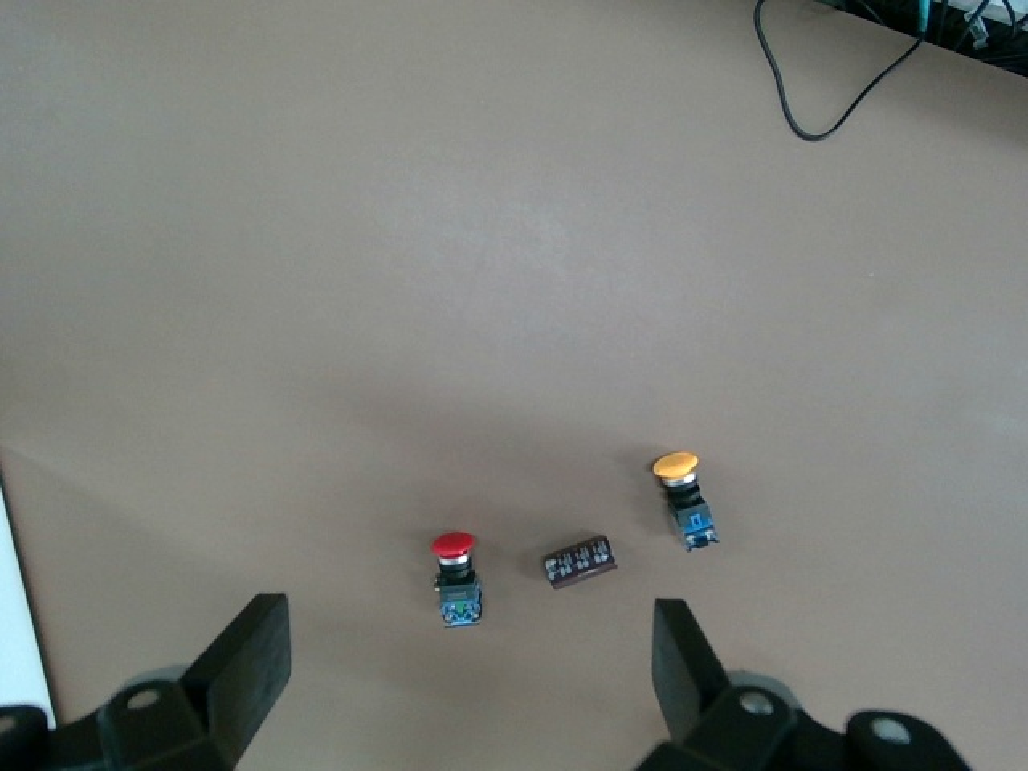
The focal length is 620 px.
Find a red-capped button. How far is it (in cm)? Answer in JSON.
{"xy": [455, 545], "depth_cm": 54.5}
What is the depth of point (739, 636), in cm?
57.8
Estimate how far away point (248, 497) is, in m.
0.569
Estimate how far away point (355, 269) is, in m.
0.547
